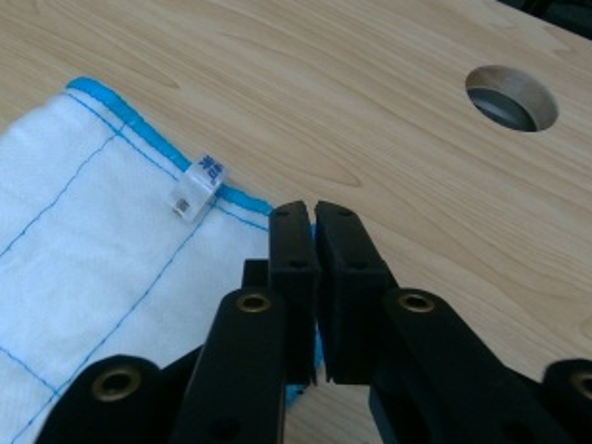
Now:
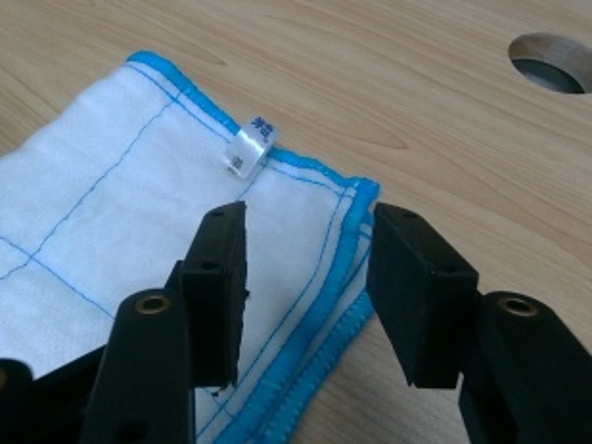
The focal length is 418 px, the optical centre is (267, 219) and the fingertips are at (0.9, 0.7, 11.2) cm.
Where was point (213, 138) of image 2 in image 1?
[159, 175]
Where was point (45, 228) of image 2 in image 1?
out of view
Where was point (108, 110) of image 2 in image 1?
[43, 144]
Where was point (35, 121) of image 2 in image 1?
out of view
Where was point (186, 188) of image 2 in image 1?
[127, 233]
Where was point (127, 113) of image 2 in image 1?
[64, 148]
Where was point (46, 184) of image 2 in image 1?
out of view
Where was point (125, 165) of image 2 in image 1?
[61, 206]
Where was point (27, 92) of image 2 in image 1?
out of view
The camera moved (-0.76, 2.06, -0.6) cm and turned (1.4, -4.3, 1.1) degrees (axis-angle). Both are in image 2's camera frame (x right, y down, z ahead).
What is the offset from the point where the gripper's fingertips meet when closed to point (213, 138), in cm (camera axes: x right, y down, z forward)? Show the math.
Match in image 1: (159, 175)
Lens distortion: small
Without the rotation = (159, 175) rotated by (-1.4, 4.3, -1.1) degrees = (191, 188)
Parallax in y = 188 - 138 = 50 px
Pixels from centre = 188 - 219 = -31 px
Depth = (focal length * move down - pixels from centre * move ahead) / parallax = (418 * 2.06 - (-31) * (-0.6)) / 50 = (861.08 - 18.6) / 50 = 842.48 / 50 = 16.8 cm
Right of the camera = (x - centre x) * depth / focal length = (213 - 267) * 16.8 / 418 = -2.2 cm
Down from the camera = (y - centre y) * depth / focal length = (138 - 219) * 16.8 / 418 = -3.3 cm
Offset = (right, down, depth) - fingertips = (-2.2, -3.3, 16.8) - (0.9, 0.7, 11.2) = (-3.1, -4.0, 5.6) cm
If I closed now, would that point be between the fingertips? no
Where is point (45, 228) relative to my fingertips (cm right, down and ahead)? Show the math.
Match in image 1: out of view, so can't triangulate
Depth by eye: about 14.5 cm
Right of the camera = (x - centre x) * depth / focal length = (45 - 267) * 14.5 / 418 = -7.7 cm
Down from the camera = (y - centre y) * depth / focal length = (228 - 219) * 14.5 / 418 = 0.3 cm
Offset = (right, down, depth) - fingertips = (-7.7, 0.3, 14.5) - (0.9, 0.7, 11.2) = (-8.6, -0.4, 3.3) cm
If I closed now, would that point be between the fingertips? no
